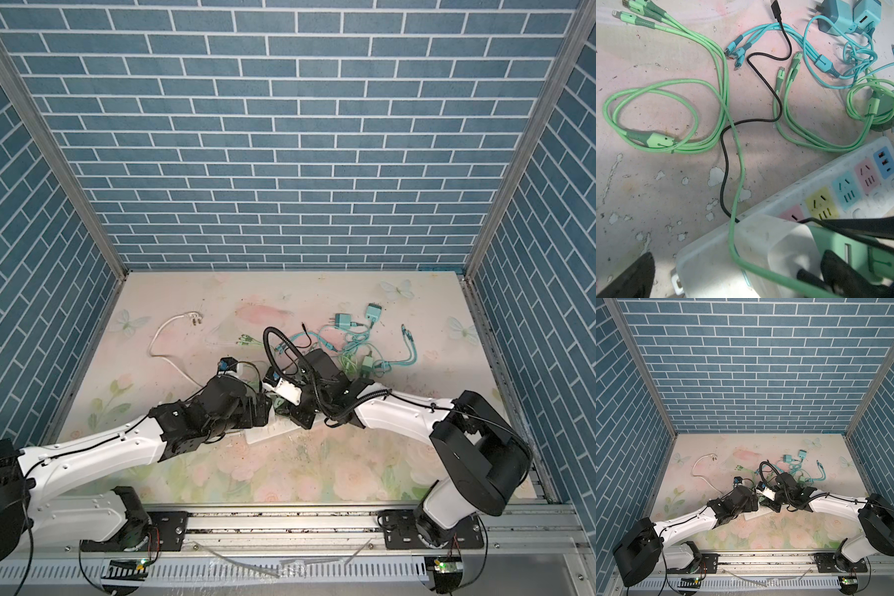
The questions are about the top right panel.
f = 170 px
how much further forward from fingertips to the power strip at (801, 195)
Estimated 7.3 cm.

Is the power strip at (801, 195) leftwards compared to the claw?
No

